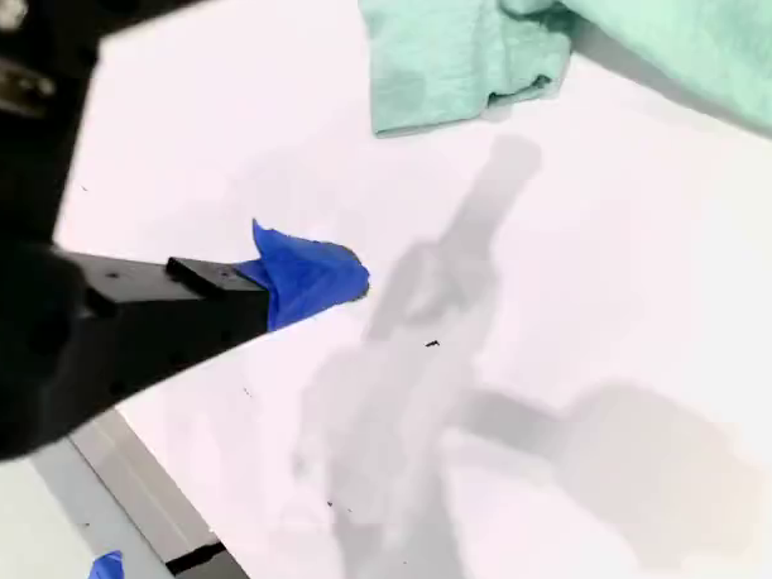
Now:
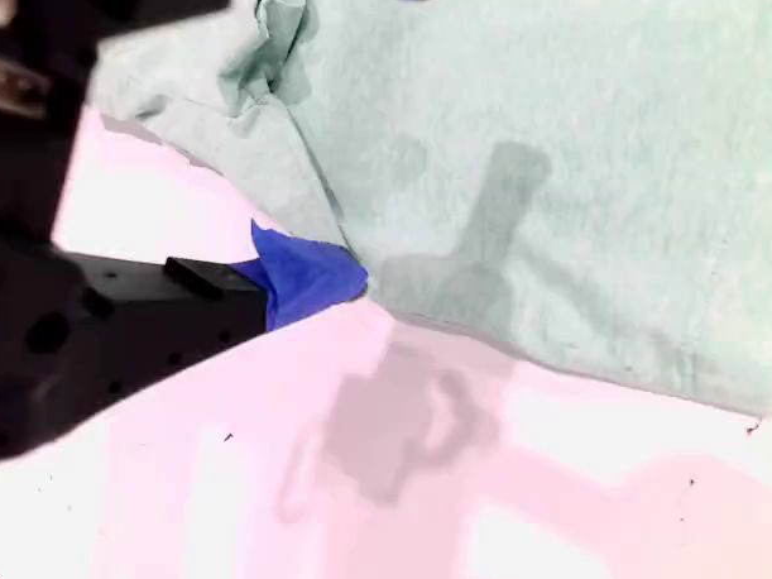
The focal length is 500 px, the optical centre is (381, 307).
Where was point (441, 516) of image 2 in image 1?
out of view
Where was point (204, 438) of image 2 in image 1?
[416, 325]
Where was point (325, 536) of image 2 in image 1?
[604, 489]
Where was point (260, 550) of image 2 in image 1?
[491, 476]
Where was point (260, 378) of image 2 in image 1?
[530, 272]
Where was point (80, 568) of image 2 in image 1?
[216, 421]
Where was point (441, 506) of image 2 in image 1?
out of view
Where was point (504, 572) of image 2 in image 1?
out of view
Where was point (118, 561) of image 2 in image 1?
[268, 429]
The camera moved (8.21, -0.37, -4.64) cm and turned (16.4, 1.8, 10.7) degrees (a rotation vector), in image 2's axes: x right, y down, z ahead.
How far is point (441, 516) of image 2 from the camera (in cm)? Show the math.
Same point in image 1: out of view, so can't triangulate
Estimated depth: about 13.7 cm
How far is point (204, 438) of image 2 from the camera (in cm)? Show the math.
Same point in image 1: (416, 325)
Lens distortion: small
Corrected for the turn = (416, 325) rotated by (-16.4, -1.8, -10.7) degrees = (418, 467)
Shift in x = 418 - 204 = 214 px
Pixels from centre = 418 - 381 = 37 px
Depth = (focal length * move right - pixels from centre * move ahead) / shift = (500 * 8.21 - 37 * (-4.64)) / 214 = (4105 - (-171.68)) / 214 = 4276.68 / 214 = 20.0 cm
